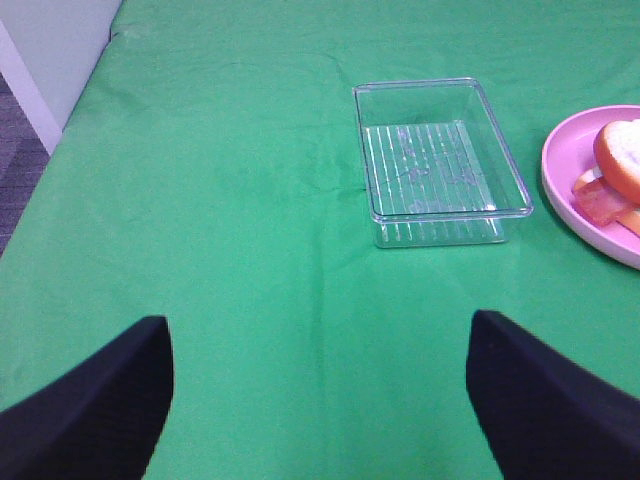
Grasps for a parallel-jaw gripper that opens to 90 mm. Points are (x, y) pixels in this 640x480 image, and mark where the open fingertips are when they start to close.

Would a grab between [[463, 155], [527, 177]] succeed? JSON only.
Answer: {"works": true}

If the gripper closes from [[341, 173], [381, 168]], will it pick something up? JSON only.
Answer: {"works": true}

